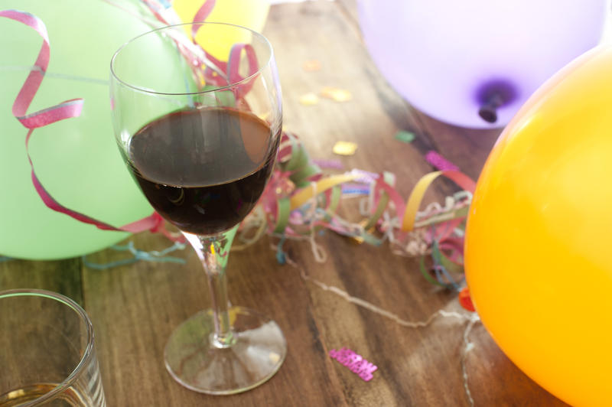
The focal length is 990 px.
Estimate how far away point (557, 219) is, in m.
0.397
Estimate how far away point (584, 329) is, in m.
0.400
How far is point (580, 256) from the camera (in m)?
0.393
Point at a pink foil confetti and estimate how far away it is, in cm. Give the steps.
Location: (354, 363)
Endpoints: (332, 349), (372, 376)
Span in pixels = sqrt((372 - 332)^2 + (376 - 349)^2) = 48 px
Actual span: about 2.4 cm
Distance from the camera = focal length * actual span / span in pixels = 990 * 2.4 / 48 = 49.5 cm
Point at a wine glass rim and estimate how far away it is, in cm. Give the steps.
Location: (199, 92)
Endpoints: (110, 67), (272, 52)
Span in pixels = sqrt((272 - 110)^2 + (67 - 52)^2) = 163 px
Actual span: about 6.8 cm
Distance from the camera = focal length * actual span / span in pixels = 990 * 6.8 / 163 = 41.3 cm
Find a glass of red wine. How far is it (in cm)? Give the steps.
Location: (205, 176)
Endpoints: (187, 26), (229, 393)
Span in pixels = sqrt((229 - 187)^2 + (393 - 26)^2) = 369 px
Actual span: about 15.9 cm
Distance from the camera = focal length * actual span / span in pixels = 990 * 15.9 / 369 = 42.7 cm
